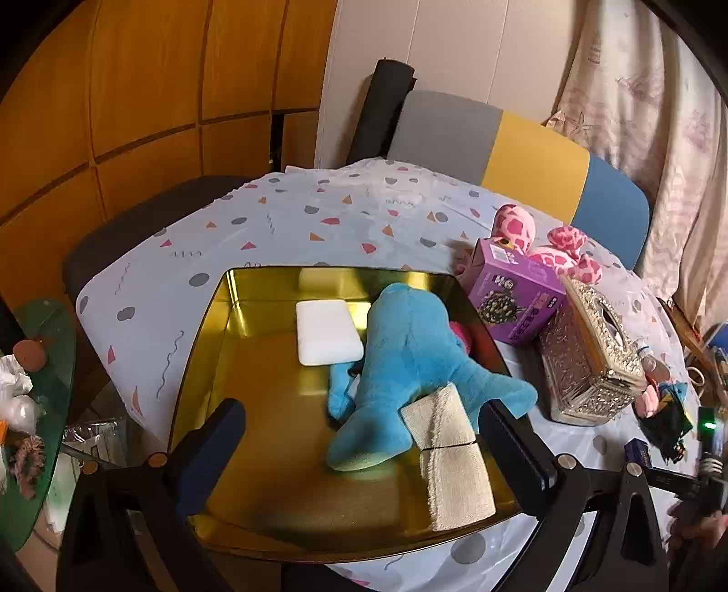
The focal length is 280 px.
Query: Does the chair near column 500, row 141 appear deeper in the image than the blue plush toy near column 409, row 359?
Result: yes
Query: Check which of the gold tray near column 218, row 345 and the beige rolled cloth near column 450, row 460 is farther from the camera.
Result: the gold tray
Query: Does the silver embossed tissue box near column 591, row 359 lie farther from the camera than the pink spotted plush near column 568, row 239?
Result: no
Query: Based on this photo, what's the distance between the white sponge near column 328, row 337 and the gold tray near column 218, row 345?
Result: 0.117 m
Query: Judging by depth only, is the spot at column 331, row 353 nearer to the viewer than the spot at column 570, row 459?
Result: no
